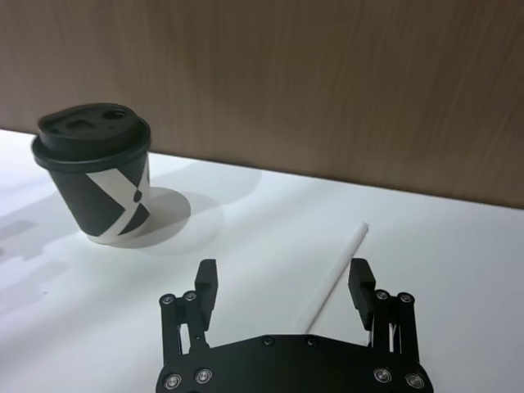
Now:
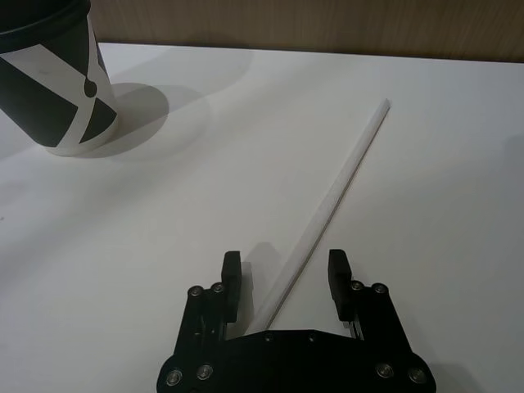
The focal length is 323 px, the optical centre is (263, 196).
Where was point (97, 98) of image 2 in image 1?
[140, 203]
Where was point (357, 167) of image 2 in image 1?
[340, 277]
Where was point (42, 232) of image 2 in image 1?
[77, 309]
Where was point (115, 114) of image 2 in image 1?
[149, 214]
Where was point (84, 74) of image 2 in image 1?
[137, 186]
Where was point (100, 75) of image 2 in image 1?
[145, 186]
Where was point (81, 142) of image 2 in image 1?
[119, 234]
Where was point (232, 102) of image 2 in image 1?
[242, 212]
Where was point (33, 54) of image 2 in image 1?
[108, 173]
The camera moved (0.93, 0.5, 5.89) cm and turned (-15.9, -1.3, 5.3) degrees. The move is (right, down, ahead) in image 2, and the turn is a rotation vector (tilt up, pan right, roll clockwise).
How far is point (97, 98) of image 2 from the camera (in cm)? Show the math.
In image 1: (140, 203)
Lens distortion: small
Corrected for the turn = (140, 203) rotated by (15.9, 1.3, -5.3) degrees = (142, 123)
Shift in x = 142 - 97 = 45 px
Pixels from centre = 142 - 263 = -121 px
Depth = (focal length * move right - pixels from centre * move ahead) / shift = (323 * 0.93 - (-121) * 5.89) / 45 = (300.39 - (-712.69)) / 45 = 1013.08 / 45 = 22.5 cm
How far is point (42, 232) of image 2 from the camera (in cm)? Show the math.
In image 1: (77, 309)
Lens distortion: small
Corrected for the turn = (77, 309) rotated by (15.9, 1.3, -5.3) degrees = (104, 229)
Shift in x = 104 - 42 = 62 px
Pixels from centre = 104 - 263 = -159 px
Depth = (focal length * move right - pixels from centre * move ahead) / shift = (323 * 0.93 - (-159) * 5.89) / 62 = (300.39 - (-936.51)) / 62 = 1236.9 / 62 = 20.0 cm
